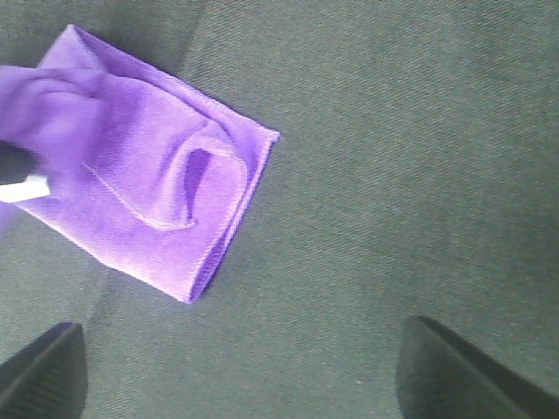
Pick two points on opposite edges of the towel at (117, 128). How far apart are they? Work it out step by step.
True span: about 13.0 cm
Endpoints: (68, 237), (147, 65)
Span in pixels = sqrt((147 - 68)^2 + (237 - 65)^2) = 189 px
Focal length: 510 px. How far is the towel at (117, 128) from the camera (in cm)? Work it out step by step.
Distance = focal length * true span / span in pixels = 510 * 13.0 / 189 = 35.1 cm
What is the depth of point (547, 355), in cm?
28.7
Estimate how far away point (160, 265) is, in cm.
34.0
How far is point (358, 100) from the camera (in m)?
0.32
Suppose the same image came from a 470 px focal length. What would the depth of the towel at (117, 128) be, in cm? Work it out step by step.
Distance = focal length * true span / span in pixels = 470 * 13.0 / 189 = 32.3 cm
